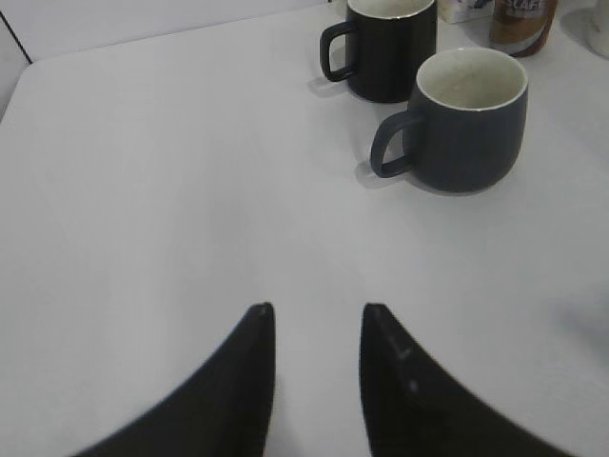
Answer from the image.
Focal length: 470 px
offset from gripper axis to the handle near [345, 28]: 3.2 centimeters right; 7.9 centimeters up
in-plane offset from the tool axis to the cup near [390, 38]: 7.1 centimeters right; 7.0 centimeters up
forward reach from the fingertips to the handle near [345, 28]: 35.9 centimeters
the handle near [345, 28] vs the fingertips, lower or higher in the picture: higher
